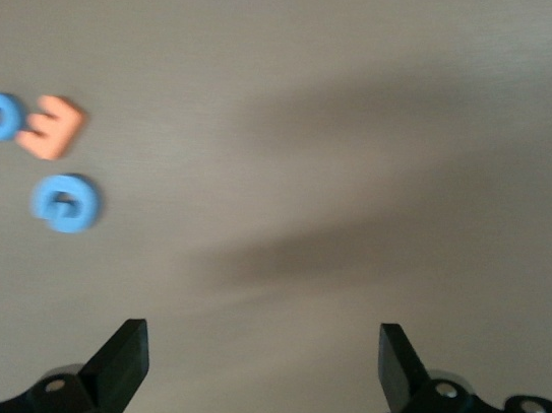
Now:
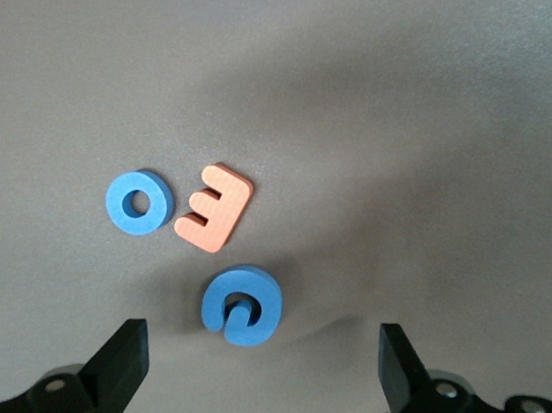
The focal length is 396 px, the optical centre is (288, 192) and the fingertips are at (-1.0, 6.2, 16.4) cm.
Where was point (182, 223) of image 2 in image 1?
[26, 135]
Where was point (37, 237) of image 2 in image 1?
out of view
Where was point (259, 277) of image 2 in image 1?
[82, 184]
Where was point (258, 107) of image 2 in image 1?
[102, 60]
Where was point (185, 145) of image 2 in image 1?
[42, 80]
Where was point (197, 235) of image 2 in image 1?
[36, 145]
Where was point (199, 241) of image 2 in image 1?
[37, 149]
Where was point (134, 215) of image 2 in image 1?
out of view
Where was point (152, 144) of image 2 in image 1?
[15, 75]
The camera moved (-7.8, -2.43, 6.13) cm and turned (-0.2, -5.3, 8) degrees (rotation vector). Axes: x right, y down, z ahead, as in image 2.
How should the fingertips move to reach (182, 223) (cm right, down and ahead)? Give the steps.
In image 1: (26, 135)
Lens distortion: small
Corrected for the turn = (26, 135) rotated by (0.2, 5.3, -8) degrees = (71, 169)
Shift in x = 71 − 182 = -111 px
Pixels from centre = 71 − 288 = -217 px
Depth = (focal length × move right − pixels from centre × move ahead) / shift = (396 × (-7.8) − (-217) × 6.13) / (-111) = (-3088.8 − (-1330.21)) / (-111) = -1758.59 / (-111) = 15.8 cm
Right of the camera = (x − centre x) × depth / focal length = (182 − 288) × 15.8 / 396 = -4.2 cm
Down from the camera = (y − centre y) × depth / focal length = (223 − 192) × 15.8 / 396 = 1.2 cm
From the fingertips = (right, down, depth) − fingertips = (-4.2, 1.2, 15.8) − (-1.0, 6.2, 16.4) = (-3.2, -5.0, -0.6) cm
Between the fingers? no
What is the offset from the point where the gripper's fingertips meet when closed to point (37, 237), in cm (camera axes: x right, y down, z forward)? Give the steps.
In image 1: out of view, so can't triangulate
Depth ≈ 16.5 cm
Right of the camera = (x − centre x) × depth / focal length = (37 − 288) × 16.5 / 396 = -10.5 cm
Down from the camera = (y − centre y) × depth / focal length = (237 − 192) × 16.5 / 396 = 1.9 cm
From the fingertips = (right, down, depth) − fingertips = (-10.5, 1.9, 16.5) − (-1.0, 6.2, 16.4) = (-9.5, -4.3, 0.1) cm
Between the fingers? no
